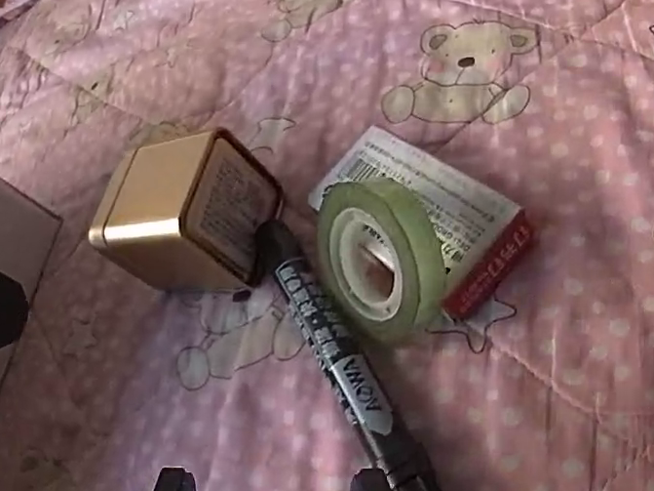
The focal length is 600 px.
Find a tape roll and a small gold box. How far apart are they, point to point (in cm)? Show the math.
Tape roll: at (398, 241), depth ≈ 15.6 cm
Small gold box: at (181, 210), depth ≈ 19.5 cm
Gap across the image ≈ 6.5 cm
Depth gap = 19.5 - 15.6 = 3.9 cm
Total distance = √(gap across the image² + depth gap²) = √(6.5² + 3.9²) = 7.6 cm
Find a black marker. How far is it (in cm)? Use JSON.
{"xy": [393, 448], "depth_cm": 15.6}
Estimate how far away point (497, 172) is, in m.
0.183
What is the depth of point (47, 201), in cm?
36.1
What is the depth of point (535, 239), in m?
0.166
